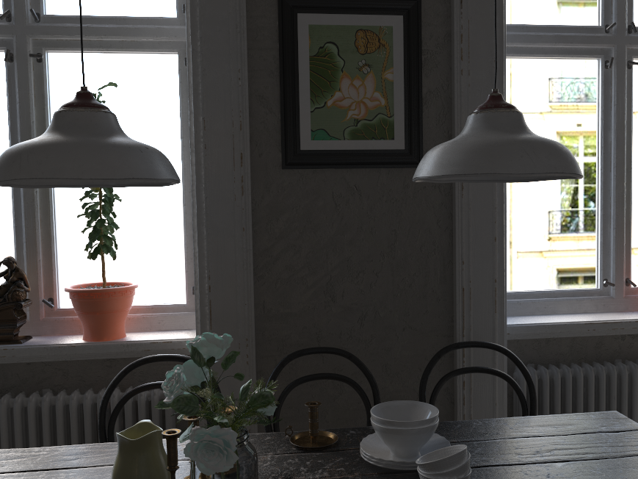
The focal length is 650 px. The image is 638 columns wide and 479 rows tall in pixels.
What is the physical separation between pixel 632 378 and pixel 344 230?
1381mm

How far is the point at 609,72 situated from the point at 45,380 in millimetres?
2688

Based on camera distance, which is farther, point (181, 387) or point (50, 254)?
point (50, 254)

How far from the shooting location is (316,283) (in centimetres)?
239

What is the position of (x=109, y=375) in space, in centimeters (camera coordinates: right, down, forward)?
(-81, 53, 255)

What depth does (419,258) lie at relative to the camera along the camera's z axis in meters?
2.42

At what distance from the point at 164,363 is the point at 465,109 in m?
1.50

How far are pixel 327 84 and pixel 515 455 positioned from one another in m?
1.40

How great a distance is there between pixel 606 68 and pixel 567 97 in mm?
3929

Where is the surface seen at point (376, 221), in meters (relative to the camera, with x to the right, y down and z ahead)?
(0.21, -0.07, 2.40)

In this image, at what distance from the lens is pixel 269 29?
7.65 ft

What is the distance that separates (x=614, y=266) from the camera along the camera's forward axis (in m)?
2.88

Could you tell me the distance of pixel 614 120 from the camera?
2.85m

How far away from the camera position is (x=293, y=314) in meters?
2.39

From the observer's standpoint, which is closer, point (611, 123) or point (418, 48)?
point (418, 48)

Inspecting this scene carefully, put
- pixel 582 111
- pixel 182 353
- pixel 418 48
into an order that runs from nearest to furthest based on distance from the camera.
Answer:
pixel 418 48 < pixel 182 353 < pixel 582 111

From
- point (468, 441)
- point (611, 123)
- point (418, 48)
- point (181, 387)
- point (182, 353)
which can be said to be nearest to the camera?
point (181, 387)

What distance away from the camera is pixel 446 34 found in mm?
2389

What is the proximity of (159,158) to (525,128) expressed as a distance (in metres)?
0.79

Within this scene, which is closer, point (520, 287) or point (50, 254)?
point (50, 254)

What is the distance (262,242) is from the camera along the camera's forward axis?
2.36m

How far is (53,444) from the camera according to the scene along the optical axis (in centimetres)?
251

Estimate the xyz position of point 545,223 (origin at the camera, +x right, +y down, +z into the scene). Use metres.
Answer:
(2.32, -0.16, 6.56)
